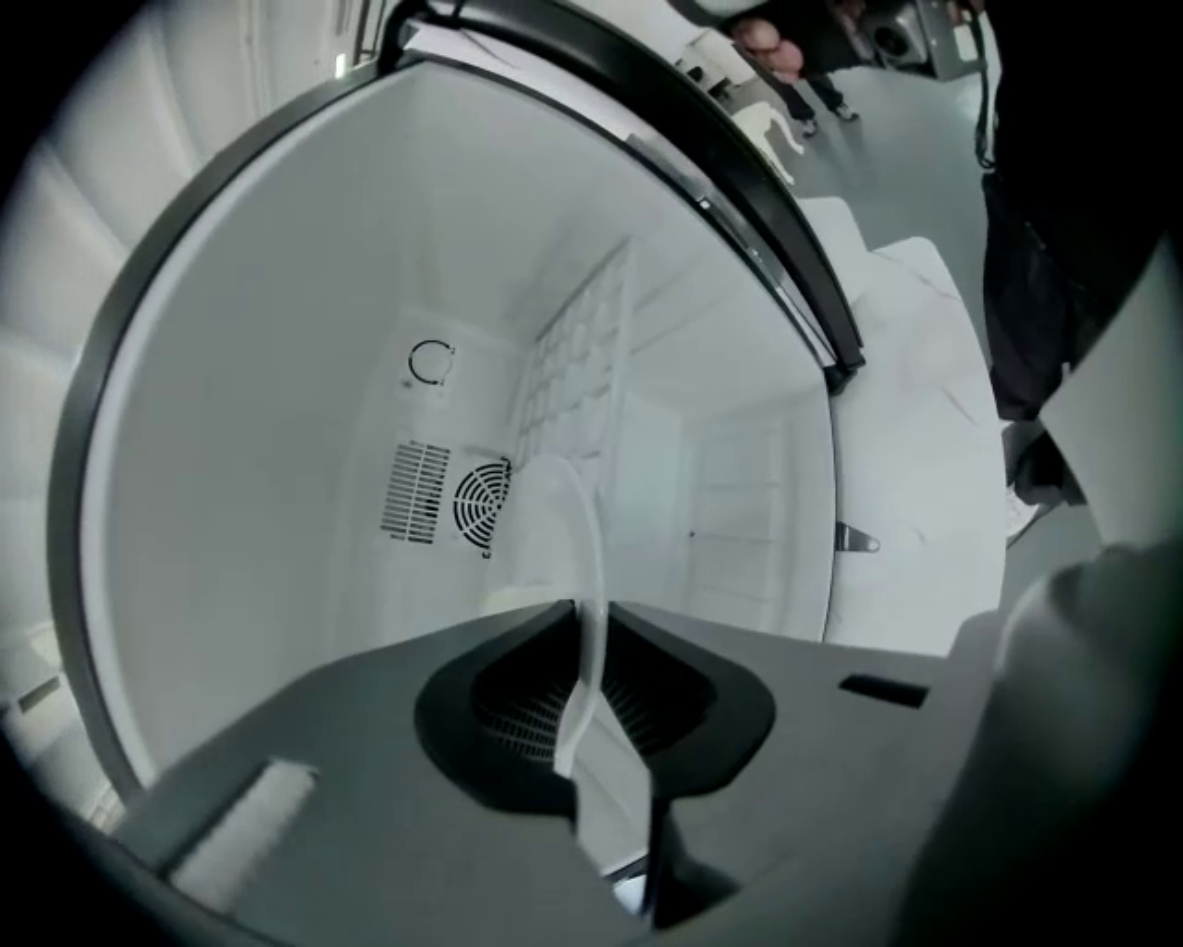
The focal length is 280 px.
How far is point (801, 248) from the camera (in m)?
0.146
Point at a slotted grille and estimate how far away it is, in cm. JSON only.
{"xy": [416, 489], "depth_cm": 21.0}
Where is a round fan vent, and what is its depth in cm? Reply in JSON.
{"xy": [483, 496], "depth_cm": 23.6}
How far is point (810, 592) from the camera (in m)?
0.226
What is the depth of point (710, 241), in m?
0.145
